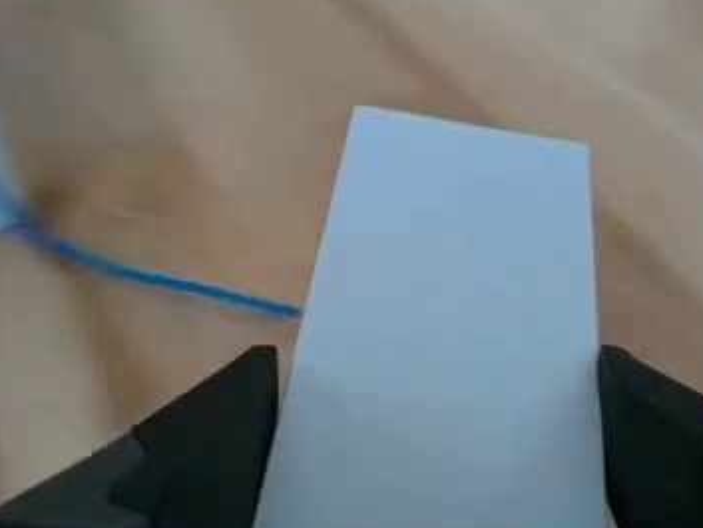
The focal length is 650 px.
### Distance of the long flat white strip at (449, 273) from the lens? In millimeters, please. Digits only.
103

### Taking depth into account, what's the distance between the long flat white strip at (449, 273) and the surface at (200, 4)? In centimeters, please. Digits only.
18.3

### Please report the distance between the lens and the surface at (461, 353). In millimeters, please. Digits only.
97

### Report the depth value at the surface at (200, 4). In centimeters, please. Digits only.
24.2

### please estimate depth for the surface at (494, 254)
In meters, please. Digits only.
0.105

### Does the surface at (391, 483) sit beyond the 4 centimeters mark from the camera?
yes

